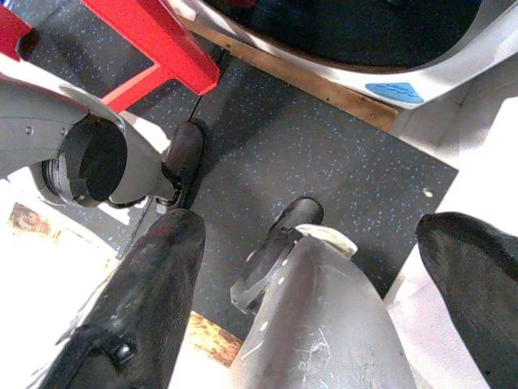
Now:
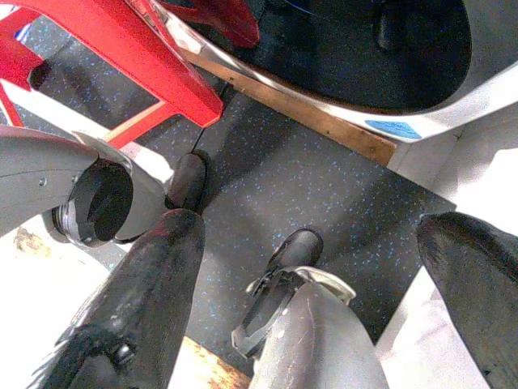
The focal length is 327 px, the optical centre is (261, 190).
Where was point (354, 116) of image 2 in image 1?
[355, 79]
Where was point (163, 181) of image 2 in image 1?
[160, 151]
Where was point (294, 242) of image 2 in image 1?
[294, 210]
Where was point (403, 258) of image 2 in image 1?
[404, 225]
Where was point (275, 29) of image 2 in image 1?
out of view
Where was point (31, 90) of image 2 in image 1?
[20, 60]
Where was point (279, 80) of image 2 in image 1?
[278, 44]
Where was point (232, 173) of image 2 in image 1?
[230, 142]
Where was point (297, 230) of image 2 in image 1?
[297, 198]
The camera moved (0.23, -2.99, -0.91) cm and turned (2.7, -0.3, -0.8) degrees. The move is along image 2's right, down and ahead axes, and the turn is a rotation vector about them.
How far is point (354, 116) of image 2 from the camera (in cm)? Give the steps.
Match in image 1: (355, 79)
Lens distortion: small
Without the rotation = (355, 79) rotated by (-2.7, 0.3, 0.8) degrees = (357, 97)
Disparity in y = 97 - 116 = -19 px
Pixels from centre = 97 - 190 = -93 px
Depth = (focal length * move down - pixels from centre * move ahead) / disparity = (327 * (-2.99) - (-93) * (-0.91)) / (-19) = (-977.73 - 84.63) / (-19) = -1062.36 / (-19) = 55.9 cm
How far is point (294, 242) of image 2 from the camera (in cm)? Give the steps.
Match in image 1: (294, 210)
Lens distortion: small
Without the rotation = (294, 210) rotated by (-2.7, 0.3, 0.8) degrees = (295, 226)
Disparity in y = 226 - 242 = -16 px
Pixels from centre = 226 - 190 = 36 px
Depth = (focal length * move down - pixels from centre * move ahead) / disparity = (327 * (-2.99) - 36 * (-0.91)) / (-16) = (-977.73 - (-32.76)) / (-16) = -944.97 / (-16) = 59.1 cm
